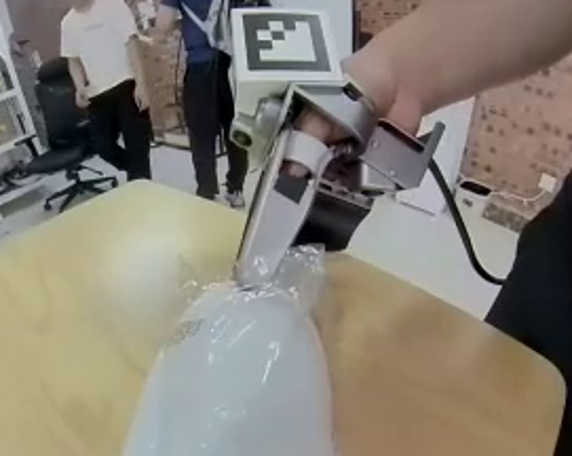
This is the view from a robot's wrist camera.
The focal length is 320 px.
Distance from camera: which is greater, the point at (176,163) or the point at (435,433)? Answer: point at (176,163)
i need the depth for the point at (28,353)
In centimetres, please. Digits only. Answer: 19
distance camera the point at (454,146)
In centimetres, please. Digits only. Answer: 203
What's the camera's distance to the point at (275,91)? In centimetres, please. Digits only. Answer: 22
How far are the point at (435,433) and the point at (28,353) from each other? In centimetres, please. Digits only. Answer: 31
How far is the point at (176,163) to the point at (275,91)? In centimetres, please. Digits only. Answer: 302
How far from the camera would you say the point at (119,338) is? In centimetres, please. Digits only. Answer: 21
